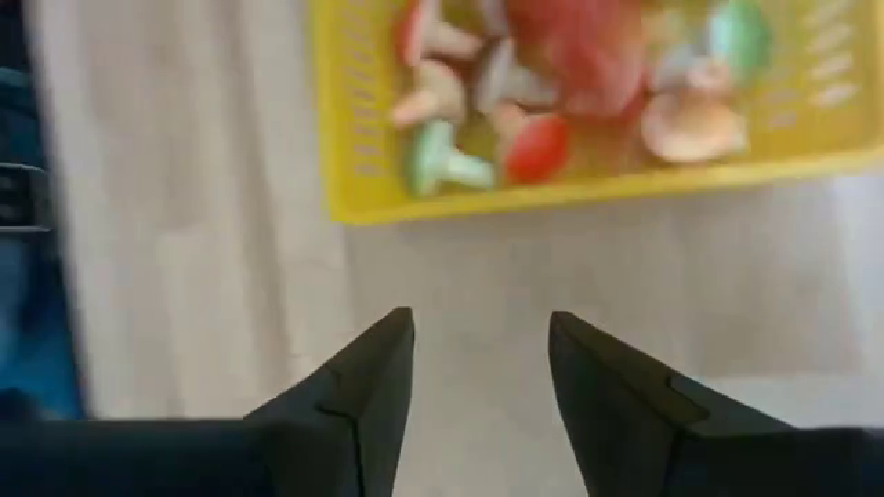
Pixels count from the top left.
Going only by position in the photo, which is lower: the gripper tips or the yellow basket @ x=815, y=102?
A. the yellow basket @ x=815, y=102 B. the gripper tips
B

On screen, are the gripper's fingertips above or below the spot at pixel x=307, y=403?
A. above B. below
A

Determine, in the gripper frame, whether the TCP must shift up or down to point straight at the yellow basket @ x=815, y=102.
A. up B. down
A

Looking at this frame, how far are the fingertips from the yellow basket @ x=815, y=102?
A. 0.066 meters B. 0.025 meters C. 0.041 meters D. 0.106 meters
D

